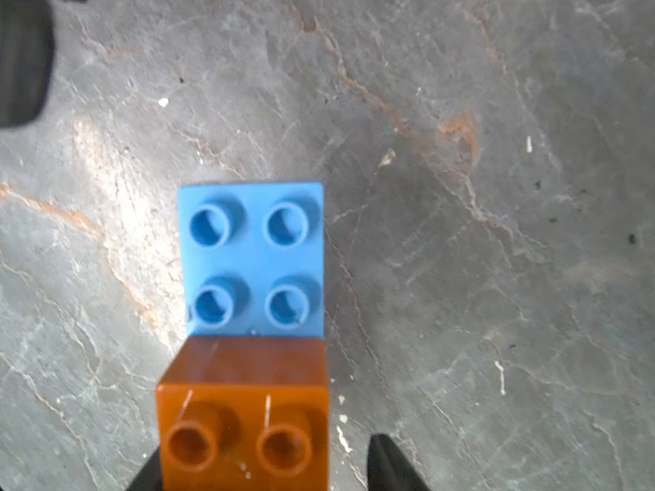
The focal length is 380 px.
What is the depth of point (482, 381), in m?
0.16
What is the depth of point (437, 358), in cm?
16.3
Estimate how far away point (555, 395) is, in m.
0.16
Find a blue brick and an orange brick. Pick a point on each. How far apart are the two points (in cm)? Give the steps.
Blue brick: at (251, 260), depth ≈ 8.2 cm
Orange brick: at (242, 428), depth ≈ 6.9 cm
Offset in the image plane ≈ 2.8 cm
Depth offset = 8.2 − 6.9 = 1.3 cm
Total distance = √(offset in the image plane² + depth offset²) = √(2.8² + 1.3²) = 3.1 cm
